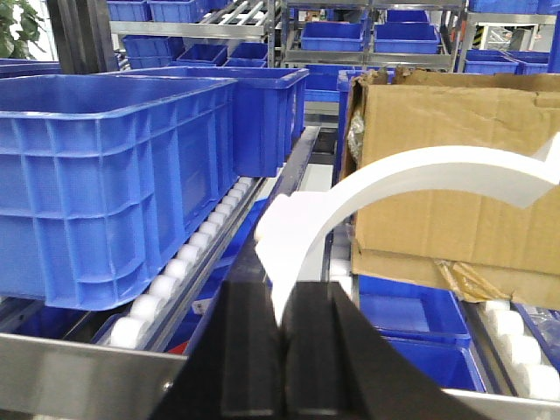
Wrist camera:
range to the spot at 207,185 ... 65.7 cm
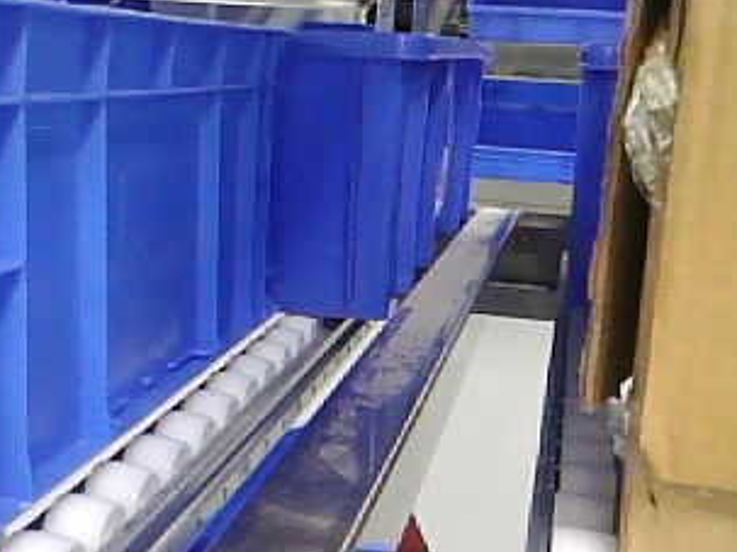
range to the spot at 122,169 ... 50.8 cm
